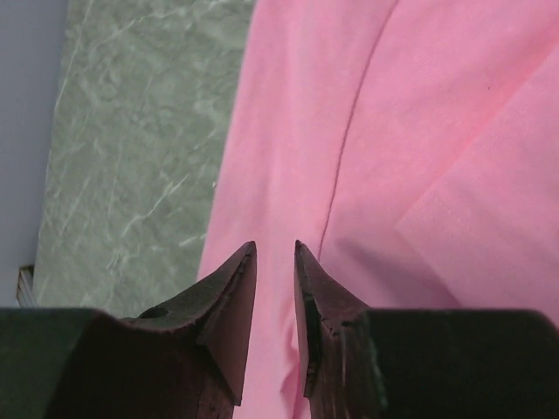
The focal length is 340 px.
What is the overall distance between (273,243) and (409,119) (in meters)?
0.099

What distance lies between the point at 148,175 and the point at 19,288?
0.513m

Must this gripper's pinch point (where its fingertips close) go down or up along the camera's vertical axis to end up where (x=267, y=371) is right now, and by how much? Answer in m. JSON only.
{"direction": "down", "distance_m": 0.084}

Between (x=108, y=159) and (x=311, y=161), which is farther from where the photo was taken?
(x=108, y=159)

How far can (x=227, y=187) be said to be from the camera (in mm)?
219

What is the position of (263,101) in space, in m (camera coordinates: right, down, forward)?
(-0.013, -0.061, 0.199)

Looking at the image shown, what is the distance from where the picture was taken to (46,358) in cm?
3.1

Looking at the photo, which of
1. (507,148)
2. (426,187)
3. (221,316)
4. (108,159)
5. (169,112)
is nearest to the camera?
(221,316)

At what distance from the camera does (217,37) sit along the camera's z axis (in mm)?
226

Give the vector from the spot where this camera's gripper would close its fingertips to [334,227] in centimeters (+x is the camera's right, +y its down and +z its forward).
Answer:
(3.0, -0.8, 2.7)

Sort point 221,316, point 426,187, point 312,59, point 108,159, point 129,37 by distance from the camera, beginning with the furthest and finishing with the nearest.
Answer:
point 108,159 → point 129,37 → point 312,59 → point 426,187 → point 221,316

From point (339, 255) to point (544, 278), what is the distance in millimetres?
84

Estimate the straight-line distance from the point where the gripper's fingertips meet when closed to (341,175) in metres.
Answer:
0.052

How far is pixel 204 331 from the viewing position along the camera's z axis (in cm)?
7.0

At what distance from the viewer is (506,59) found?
0.393 ft

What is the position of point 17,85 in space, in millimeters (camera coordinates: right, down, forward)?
(-346, -157, 438)

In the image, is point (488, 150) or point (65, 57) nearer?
point (488, 150)

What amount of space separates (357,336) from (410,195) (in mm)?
121

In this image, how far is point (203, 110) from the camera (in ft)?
0.789

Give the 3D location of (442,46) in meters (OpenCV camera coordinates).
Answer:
(0.061, -0.063, 0.133)

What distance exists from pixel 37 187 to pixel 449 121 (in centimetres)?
60.1

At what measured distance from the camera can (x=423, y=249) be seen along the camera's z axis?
0.146m

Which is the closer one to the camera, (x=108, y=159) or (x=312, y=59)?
(x=312, y=59)

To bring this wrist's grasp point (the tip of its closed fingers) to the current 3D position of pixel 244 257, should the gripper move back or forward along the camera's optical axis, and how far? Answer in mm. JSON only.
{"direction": "back", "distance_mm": 23}

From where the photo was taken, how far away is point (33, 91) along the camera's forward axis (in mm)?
453

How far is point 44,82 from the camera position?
17.88 inches

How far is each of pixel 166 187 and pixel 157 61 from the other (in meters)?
0.101
